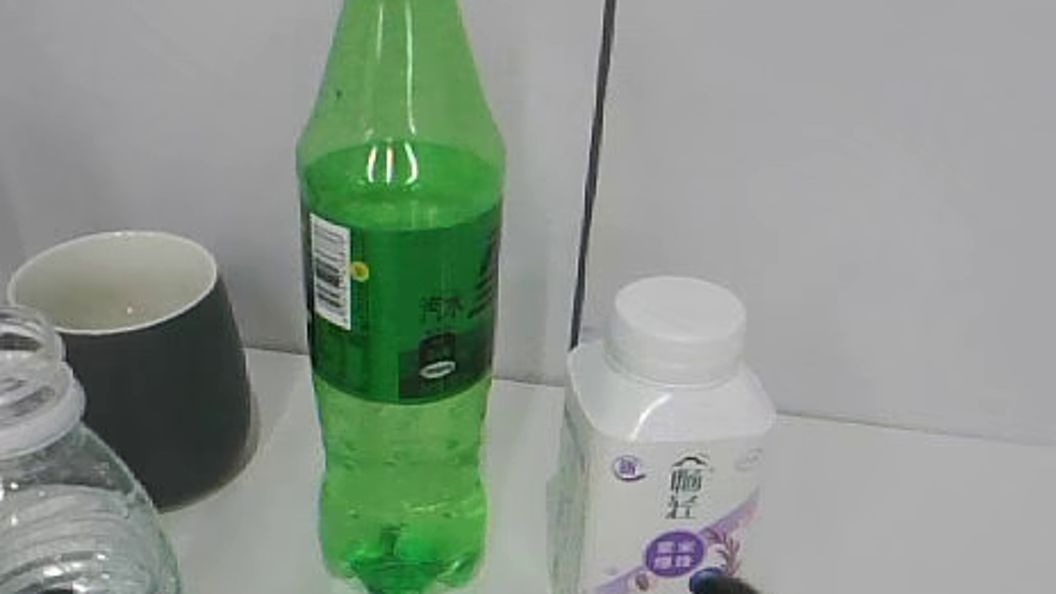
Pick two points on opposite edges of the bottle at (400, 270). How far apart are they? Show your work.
Physical size ≈ 5.6 cm
Opposite edges: (303, 270), (495, 270)
Size in the image = 495 - 303 = 192 px
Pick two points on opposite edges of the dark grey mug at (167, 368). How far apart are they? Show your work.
Physical size ≈ 11.0 cm
Opposite edges: (85, 237), (233, 472)
Size in the image = √((233 - 85)² + (472 - 237)²) = 278 px
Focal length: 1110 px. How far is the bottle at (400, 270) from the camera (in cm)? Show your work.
Distance = focal length × physical size / size in the image = 1110 × 5.6 / 192 = 32.4 cm
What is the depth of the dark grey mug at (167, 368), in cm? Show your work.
Distance = focal length × physical size / size in the image = 1110 × 11.0 / 278 = 43.9 cm
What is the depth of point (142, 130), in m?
0.487
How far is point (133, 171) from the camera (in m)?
0.500
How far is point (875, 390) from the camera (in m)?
0.480
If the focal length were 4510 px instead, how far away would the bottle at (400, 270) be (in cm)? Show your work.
Distance = focal length × physical size / size in the image = 4510 × 5.6 / 192 = 131.5 cm
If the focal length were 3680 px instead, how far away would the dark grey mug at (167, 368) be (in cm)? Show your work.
Distance = focal length × physical size / size in the image = 3680 × 11.0 / 278 = 145.6 cm
